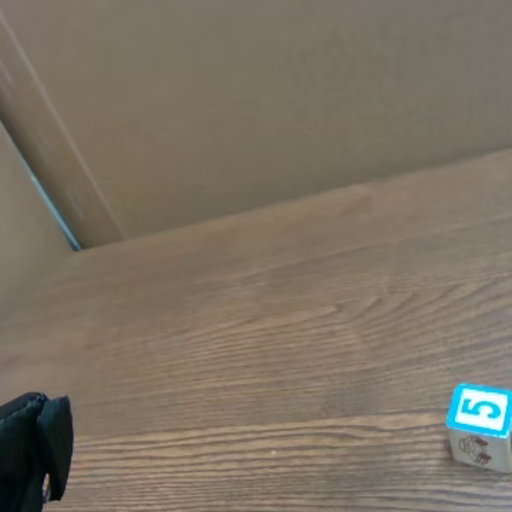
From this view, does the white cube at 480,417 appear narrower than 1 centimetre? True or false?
false
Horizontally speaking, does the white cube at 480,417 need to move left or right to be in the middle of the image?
left
